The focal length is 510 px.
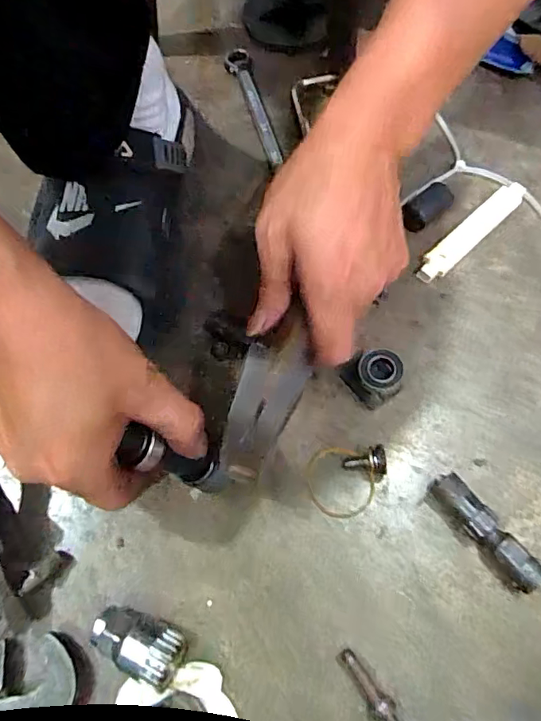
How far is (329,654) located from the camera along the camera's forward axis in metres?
0.30

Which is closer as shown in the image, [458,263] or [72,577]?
[72,577]

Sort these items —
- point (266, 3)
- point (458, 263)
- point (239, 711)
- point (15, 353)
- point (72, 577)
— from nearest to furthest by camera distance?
1. point (15, 353)
2. point (239, 711)
3. point (72, 577)
4. point (458, 263)
5. point (266, 3)

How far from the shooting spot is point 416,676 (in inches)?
11.70

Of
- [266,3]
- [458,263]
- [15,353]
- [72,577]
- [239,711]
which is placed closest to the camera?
[15,353]

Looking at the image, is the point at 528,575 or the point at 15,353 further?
the point at 528,575

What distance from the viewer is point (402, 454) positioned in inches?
13.94

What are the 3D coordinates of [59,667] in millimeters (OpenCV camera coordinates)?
(-122, 177, 297)

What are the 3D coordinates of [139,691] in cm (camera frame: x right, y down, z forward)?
(-7.5, 19.1, 29.7)

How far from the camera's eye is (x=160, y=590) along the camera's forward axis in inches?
12.75

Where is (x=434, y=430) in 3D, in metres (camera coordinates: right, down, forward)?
(0.115, 0.049, 0.359)

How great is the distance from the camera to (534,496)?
34.2 centimetres

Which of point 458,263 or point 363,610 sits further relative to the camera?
point 458,263

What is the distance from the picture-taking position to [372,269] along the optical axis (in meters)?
0.28

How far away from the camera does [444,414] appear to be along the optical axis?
0.36 m

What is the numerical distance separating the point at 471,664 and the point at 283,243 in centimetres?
26.6

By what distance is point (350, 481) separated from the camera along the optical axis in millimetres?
346

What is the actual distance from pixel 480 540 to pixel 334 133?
0.834 feet

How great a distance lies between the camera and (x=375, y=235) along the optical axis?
283mm

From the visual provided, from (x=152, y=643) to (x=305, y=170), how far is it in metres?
0.27

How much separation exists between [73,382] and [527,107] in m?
0.48

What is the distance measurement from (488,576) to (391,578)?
6.0 centimetres

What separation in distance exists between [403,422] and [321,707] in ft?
0.59
